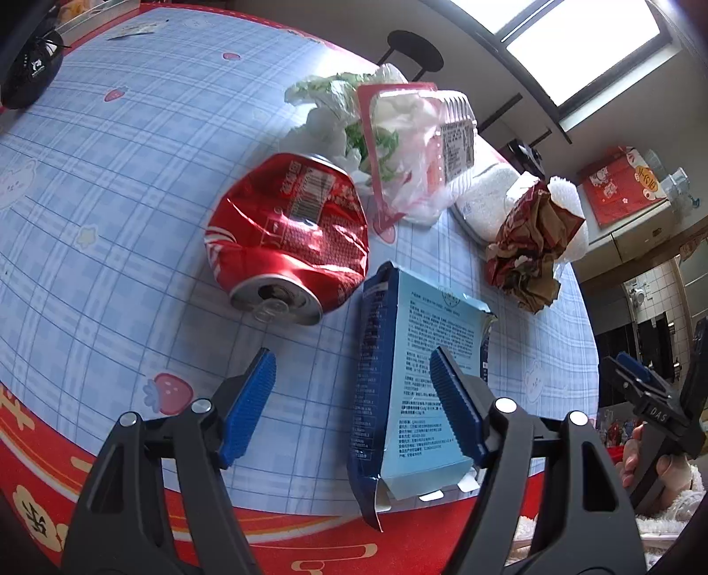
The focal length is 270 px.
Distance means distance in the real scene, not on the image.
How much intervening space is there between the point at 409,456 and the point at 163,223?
0.714 ft

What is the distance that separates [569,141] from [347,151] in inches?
72.80

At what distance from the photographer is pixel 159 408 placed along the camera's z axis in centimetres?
11.1

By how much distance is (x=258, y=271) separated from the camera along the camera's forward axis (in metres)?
0.120

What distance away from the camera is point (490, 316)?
0.227 meters

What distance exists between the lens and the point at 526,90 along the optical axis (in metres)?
0.940

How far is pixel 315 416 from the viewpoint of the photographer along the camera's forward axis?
155mm

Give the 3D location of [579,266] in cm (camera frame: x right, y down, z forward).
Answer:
(150.3, -11.3, 137.0)

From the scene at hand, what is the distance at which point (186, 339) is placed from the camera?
0.134 meters

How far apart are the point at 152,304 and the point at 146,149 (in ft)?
0.433

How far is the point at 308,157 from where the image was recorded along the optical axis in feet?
0.499

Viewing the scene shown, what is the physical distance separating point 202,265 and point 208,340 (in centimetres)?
4.8

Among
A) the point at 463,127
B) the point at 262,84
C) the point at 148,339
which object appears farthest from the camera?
the point at 262,84

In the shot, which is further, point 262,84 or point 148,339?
point 262,84

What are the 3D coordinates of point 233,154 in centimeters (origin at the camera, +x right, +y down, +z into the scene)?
(-10.0, -10.6, 19.1)

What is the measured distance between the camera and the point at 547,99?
1048 millimetres

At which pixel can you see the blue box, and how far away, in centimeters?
(416,389), 16.4 centimeters

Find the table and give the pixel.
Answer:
(111, 186)

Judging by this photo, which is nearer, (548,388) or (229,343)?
(229,343)
